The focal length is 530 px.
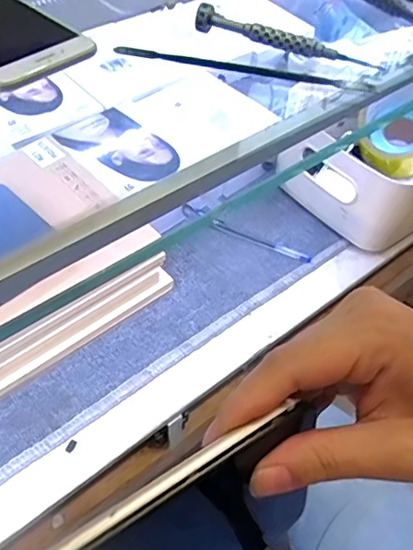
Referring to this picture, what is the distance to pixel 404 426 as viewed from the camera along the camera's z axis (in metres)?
0.185

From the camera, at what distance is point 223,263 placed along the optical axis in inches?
24.00

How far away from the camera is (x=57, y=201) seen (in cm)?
53.4

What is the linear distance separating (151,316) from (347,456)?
1.259 feet

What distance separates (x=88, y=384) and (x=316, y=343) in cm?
35.8

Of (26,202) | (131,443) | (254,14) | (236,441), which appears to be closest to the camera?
(236,441)

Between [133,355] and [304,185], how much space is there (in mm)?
292

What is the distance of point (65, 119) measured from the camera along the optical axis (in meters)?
0.668

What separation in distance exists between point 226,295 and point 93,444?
0.688ft

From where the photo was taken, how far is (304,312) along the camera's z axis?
581 millimetres

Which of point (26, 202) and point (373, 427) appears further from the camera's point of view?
point (26, 202)

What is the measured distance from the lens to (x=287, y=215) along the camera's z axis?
0.665 metres

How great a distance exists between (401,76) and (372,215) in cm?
20.2

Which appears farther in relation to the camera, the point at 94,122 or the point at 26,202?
the point at 94,122

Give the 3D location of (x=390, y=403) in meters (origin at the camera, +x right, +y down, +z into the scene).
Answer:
(0.066, 0.046, 0.189)

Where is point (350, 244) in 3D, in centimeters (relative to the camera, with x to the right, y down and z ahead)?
(17.2, -3.6, 63.6)

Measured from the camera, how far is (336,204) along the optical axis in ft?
2.025

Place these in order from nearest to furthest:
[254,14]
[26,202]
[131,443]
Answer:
[131,443] < [26,202] < [254,14]

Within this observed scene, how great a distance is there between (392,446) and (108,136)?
0.558 metres

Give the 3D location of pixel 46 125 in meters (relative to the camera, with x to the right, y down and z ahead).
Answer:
(-0.198, -0.184, 0.659)

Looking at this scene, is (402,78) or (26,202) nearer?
(402,78)

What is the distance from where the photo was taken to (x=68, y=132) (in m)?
0.654

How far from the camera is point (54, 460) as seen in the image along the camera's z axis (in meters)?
0.457
